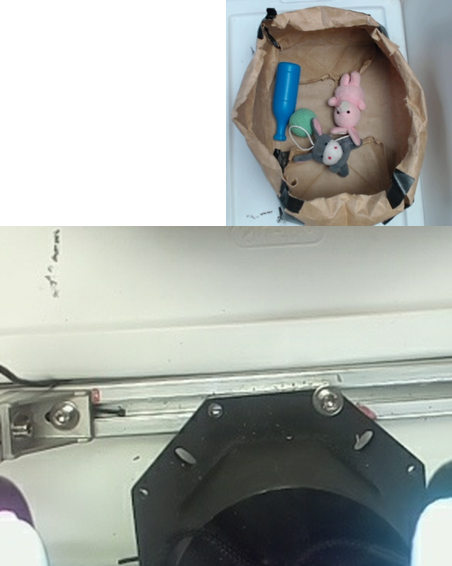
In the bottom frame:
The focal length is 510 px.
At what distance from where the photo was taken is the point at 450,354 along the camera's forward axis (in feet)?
0.937

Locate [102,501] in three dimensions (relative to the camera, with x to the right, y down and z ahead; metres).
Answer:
(-0.076, 0.065, 0.323)

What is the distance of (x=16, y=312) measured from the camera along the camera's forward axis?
0.986 ft

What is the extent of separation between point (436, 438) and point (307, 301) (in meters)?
0.107

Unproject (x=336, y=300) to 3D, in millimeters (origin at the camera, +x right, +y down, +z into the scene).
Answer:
(62, -53, 285)

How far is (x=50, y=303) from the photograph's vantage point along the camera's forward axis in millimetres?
298

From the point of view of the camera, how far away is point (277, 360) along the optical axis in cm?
29.3

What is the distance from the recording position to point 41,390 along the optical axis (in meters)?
0.305

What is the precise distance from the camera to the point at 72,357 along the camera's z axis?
30.3 cm

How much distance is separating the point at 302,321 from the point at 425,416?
0.287 feet

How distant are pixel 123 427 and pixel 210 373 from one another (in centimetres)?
6.3

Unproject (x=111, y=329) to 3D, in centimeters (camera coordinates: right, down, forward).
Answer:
(-6.7, -3.9, 29.8)

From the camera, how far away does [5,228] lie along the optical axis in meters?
0.293

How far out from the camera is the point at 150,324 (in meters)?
0.296

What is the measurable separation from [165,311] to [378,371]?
0.126 meters

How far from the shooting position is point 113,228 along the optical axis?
28.8cm

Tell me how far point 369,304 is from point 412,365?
0.042 metres

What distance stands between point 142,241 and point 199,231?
34 mm
